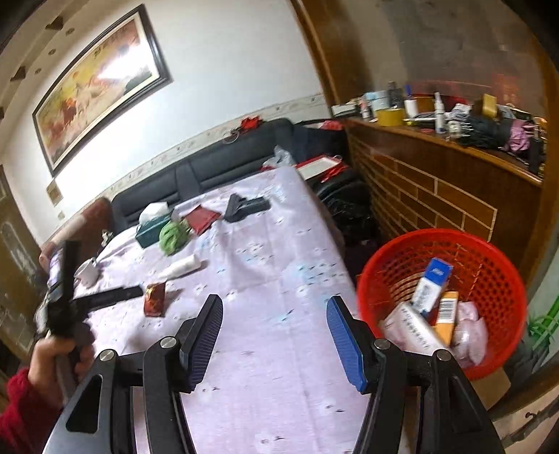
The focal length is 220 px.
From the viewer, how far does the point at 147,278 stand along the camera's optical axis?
0.452 meters

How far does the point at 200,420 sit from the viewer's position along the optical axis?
164 mm

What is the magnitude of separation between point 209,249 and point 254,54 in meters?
1.695

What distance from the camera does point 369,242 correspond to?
40.01 inches

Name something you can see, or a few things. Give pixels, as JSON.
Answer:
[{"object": "red basket", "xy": [495, 267]}]

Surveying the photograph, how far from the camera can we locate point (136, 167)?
1737 millimetres

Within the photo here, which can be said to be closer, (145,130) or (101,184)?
(145,130)

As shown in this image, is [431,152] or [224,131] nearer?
[431,152]

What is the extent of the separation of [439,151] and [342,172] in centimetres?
70.1

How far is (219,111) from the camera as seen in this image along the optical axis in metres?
1.595

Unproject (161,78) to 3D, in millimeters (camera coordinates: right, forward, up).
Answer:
(-965, 1357, 1273)

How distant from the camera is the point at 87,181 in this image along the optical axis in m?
1.707

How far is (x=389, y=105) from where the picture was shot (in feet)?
2.393

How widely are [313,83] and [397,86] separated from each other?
1.083 metres

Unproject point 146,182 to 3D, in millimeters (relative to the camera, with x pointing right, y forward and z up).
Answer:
(-1153, 1654, 408)

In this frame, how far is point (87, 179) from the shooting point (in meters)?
1.697

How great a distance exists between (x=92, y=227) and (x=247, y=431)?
7.213ft

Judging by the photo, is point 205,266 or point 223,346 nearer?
point 223,346
